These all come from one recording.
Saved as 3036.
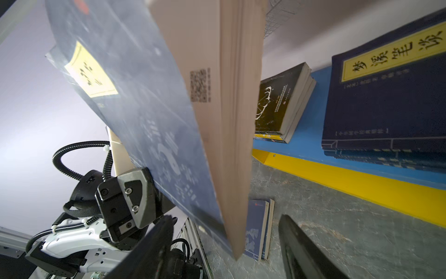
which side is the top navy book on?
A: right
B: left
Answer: A
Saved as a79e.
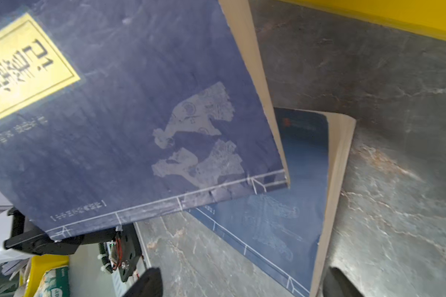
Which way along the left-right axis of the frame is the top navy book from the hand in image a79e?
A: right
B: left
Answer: B
